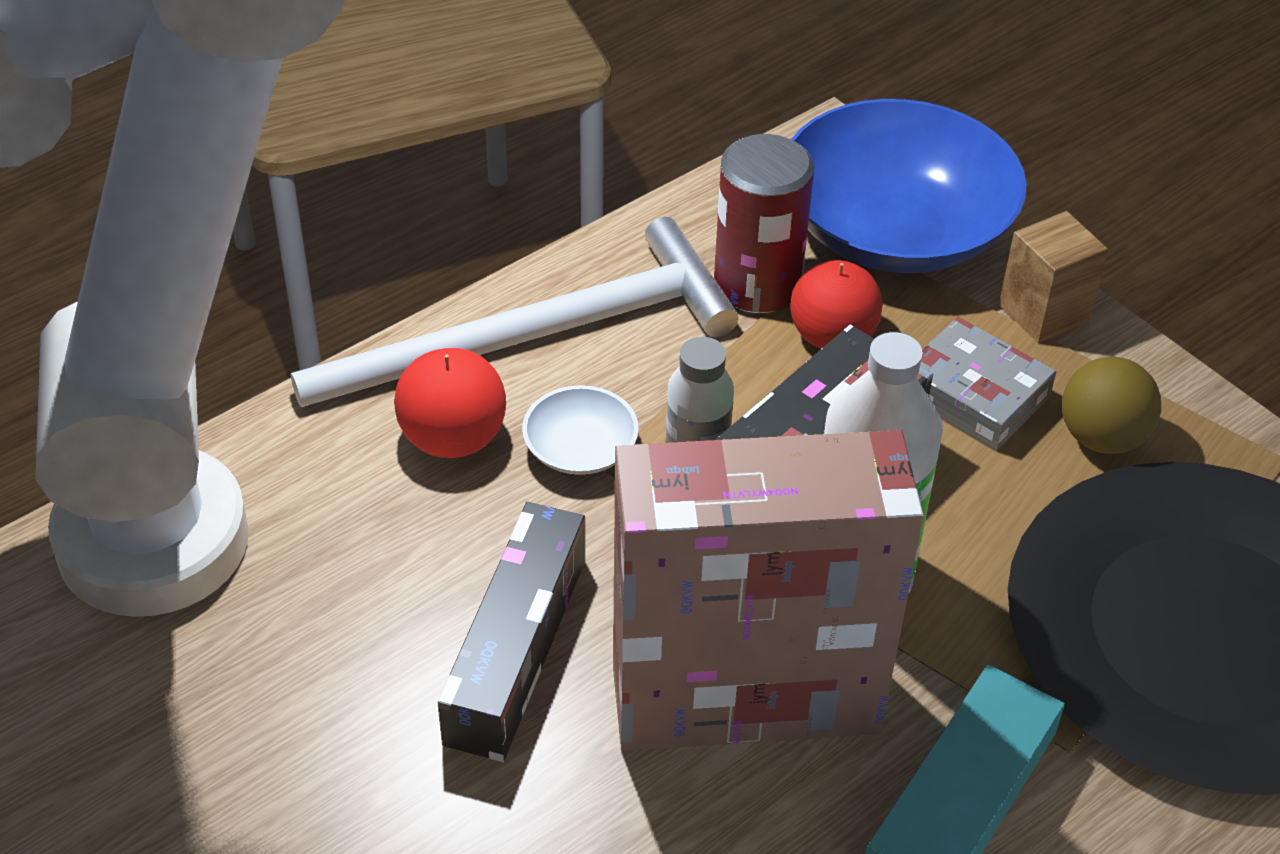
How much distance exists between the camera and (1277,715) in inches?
46.74

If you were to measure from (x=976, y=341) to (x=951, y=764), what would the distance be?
1.185 ft

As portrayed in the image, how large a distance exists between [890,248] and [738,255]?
148 millimetres

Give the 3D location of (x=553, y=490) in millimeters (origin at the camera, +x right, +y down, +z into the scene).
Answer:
(-59, 43, 1309)

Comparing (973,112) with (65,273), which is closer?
(65,273)

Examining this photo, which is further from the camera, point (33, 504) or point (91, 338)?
point (33, 504)

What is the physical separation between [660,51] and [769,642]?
6.849 feet

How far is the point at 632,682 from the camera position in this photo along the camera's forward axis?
1116 mm

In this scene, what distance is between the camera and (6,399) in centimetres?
252.4

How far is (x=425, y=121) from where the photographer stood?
7.217 feet

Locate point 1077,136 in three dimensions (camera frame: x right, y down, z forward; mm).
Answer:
(666, -442, 2931)

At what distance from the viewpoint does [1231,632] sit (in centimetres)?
123.0

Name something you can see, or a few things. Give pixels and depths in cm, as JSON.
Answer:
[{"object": "box", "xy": [760, 586], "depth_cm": 105.9}]

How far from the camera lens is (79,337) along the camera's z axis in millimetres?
1109

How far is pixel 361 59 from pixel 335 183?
0.569 metres

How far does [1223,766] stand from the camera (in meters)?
1.151

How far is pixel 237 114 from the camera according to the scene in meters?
0.992

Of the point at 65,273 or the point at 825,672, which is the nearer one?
the point at 825,672
